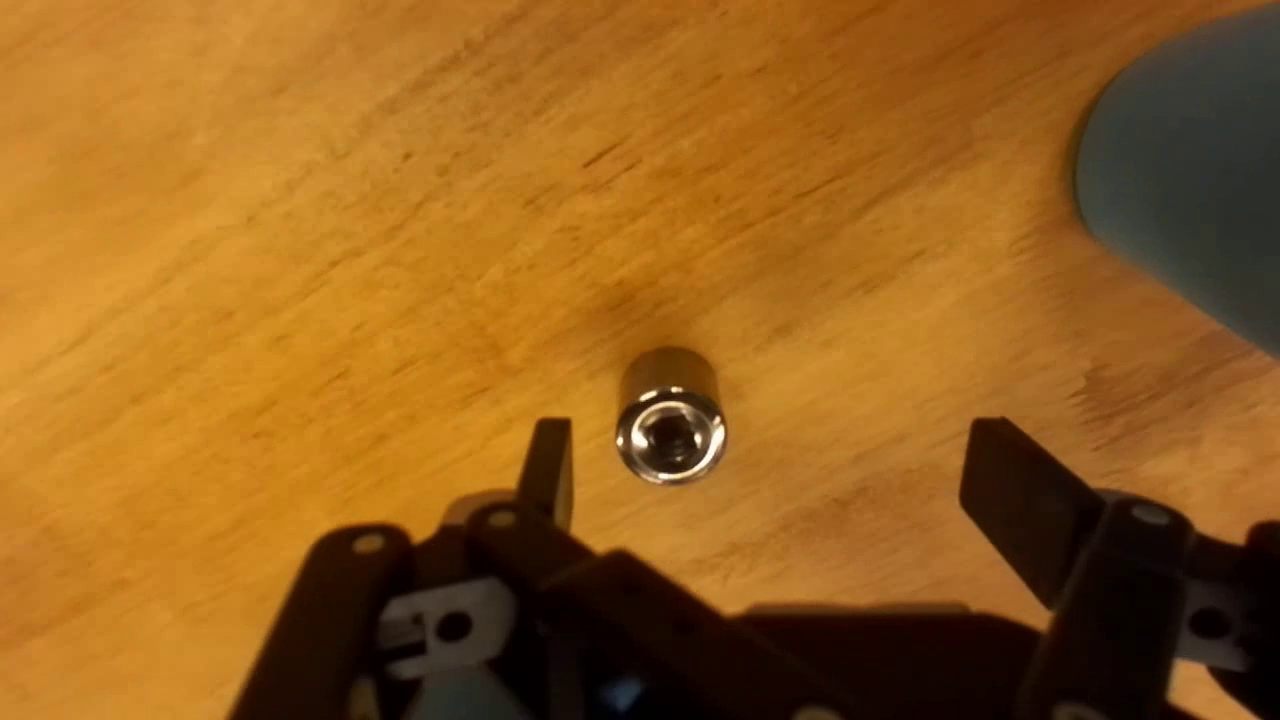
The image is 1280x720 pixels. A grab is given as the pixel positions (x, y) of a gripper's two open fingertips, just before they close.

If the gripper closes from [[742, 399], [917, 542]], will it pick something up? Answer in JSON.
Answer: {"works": false, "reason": "finger_hits_object"}

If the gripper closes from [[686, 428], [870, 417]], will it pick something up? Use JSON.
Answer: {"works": false, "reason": "finger_hits_object"}

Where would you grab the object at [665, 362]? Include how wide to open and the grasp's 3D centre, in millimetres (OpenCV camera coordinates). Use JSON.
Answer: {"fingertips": [[580, 403], [764, 399]], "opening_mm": 49, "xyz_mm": [8, 10, 196]}

